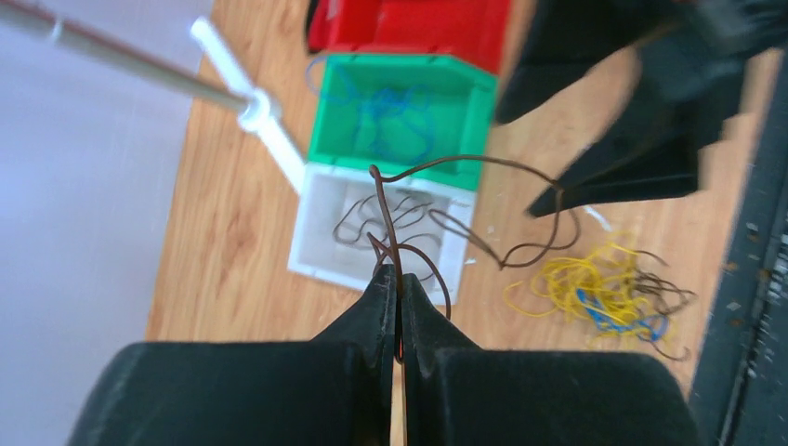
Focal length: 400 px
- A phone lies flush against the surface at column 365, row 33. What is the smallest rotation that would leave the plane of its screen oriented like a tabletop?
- 87 deg
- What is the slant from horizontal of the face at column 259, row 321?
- 0 deg
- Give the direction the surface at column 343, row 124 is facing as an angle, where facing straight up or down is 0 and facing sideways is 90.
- 88 deg
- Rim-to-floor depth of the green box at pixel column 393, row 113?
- 77 mm
